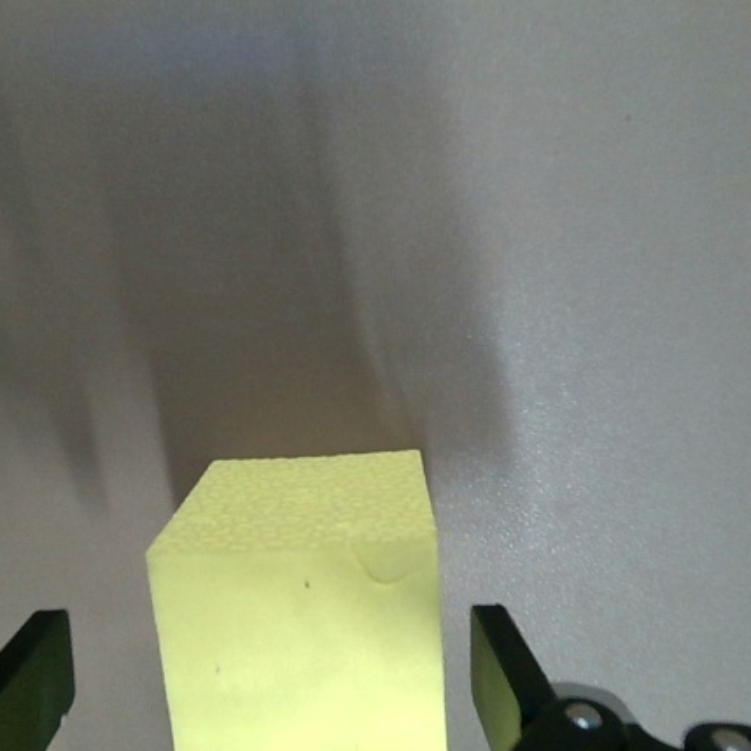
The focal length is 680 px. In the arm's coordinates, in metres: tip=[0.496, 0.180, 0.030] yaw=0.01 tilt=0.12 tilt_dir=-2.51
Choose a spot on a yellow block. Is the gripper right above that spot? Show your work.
Yellow block: at (296, 566)
Where the gripper would land: (272, 615)
Error right in the image ≈ 0.009 m
Error up in the image ≈ 0.025 m
Image right, in the arm's axes = (cos(yaw), sin(yaw)) = (cos(0.01), sin(0.01)) = (1.000, 0.010)
Image up, in the arm's axes = (-sin(yaw), cos(yaw)) = (-0.010, 1.000)
Move = error right * image right + error up * image up = 0.009 * (1.000, 0.010) + 0.025 * (-0.010, 1.000) = (0.009, 0.025) m
Goal = tip + move = (0.496, 0.180) + (0.009, 0.025) = (0.505, 0.205) m
Length of the move = sqrt(0.009^2 + 0.025^2) = 0.027 m
Lined up (within 0.02 m)? 0.027 >= 0.02, so no
